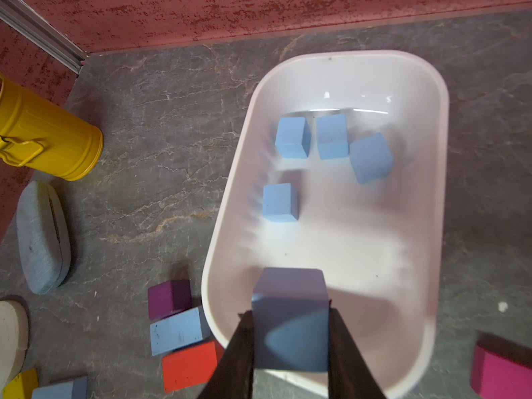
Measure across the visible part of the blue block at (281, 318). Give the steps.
Actual span ≈ 2.8 cm
Endpoints: (253, 318), (327, 320)
Span in pixels = √((327 - 253)² + (320 - 318)²) = 74 px
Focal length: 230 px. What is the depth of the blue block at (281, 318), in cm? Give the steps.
Distance = focal length × actual span / span in pixels = 230 × 2.8 / 74 = 8.7 cm
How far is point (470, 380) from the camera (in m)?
0.171
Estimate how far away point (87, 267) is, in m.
0.302
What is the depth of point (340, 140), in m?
0.217
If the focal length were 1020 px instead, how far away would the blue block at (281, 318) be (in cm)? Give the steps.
Distance = focal length × actual span / span in pixels = 1020 × 2.8 / 74 = 38.6 cm
